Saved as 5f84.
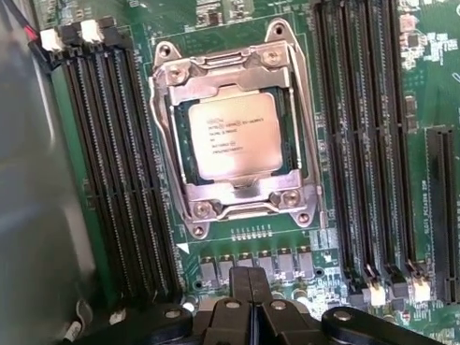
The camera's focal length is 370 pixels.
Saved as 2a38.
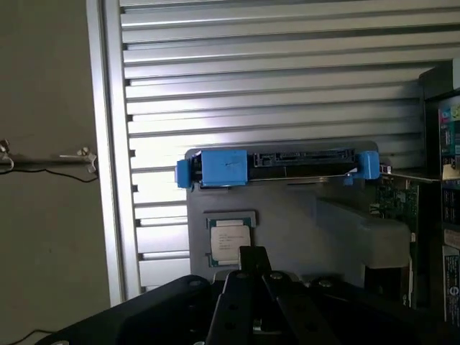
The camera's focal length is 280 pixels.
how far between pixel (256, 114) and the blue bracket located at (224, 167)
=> about 17.5 cm
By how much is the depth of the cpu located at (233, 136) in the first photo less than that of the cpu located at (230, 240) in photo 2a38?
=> 12.5 cm
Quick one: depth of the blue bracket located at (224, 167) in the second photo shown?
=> about 16.2 cm
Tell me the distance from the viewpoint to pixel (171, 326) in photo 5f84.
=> about 9.7 cm
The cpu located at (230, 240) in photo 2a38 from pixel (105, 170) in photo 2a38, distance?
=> about 16.2 cm
